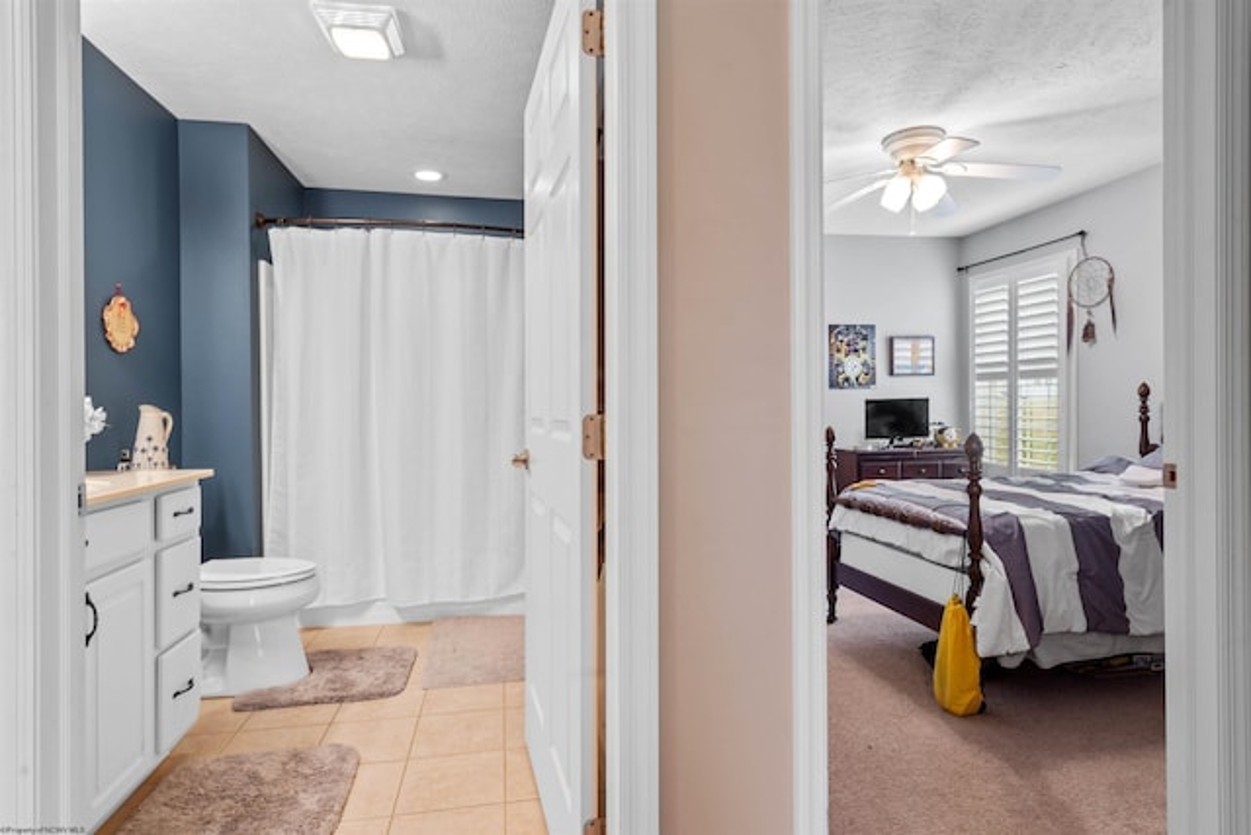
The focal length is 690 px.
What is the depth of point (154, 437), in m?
2.62
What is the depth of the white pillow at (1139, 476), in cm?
333.4
